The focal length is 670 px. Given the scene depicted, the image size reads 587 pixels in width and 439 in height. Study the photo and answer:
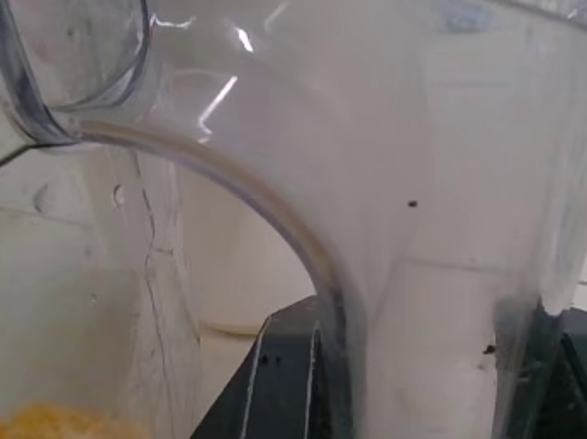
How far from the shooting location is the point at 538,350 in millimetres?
78

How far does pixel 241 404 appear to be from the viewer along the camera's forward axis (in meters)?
0.07

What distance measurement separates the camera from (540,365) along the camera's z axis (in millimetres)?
78

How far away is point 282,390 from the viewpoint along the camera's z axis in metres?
0.07

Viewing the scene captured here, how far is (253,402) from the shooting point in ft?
0.22

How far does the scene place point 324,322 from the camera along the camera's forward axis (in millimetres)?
81
